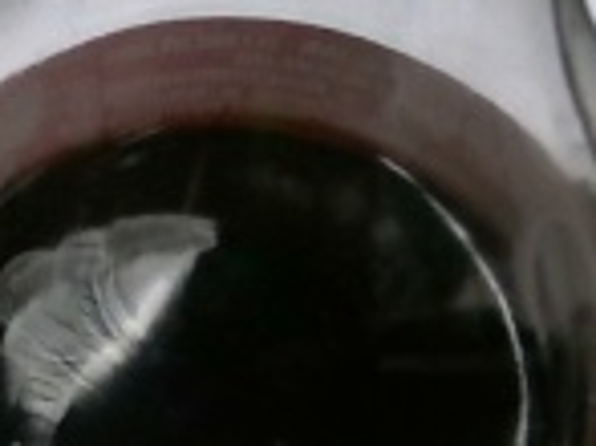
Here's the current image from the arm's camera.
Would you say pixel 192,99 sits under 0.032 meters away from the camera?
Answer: nope
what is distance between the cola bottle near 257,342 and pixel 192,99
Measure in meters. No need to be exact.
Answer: 0.02 meters
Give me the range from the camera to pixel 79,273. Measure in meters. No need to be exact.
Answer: 0.07 meters
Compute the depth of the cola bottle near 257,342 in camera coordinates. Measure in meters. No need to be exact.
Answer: 0.07 meters
